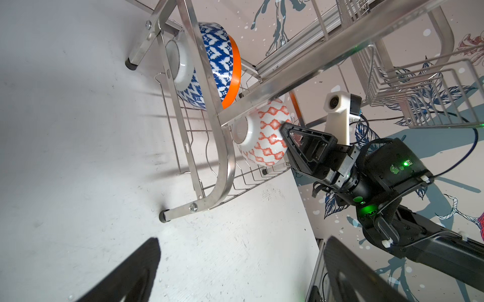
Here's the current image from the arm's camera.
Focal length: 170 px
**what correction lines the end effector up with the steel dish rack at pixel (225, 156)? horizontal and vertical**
Left: 13 mm / up: 9 mm.

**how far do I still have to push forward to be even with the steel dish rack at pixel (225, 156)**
~77 mm.

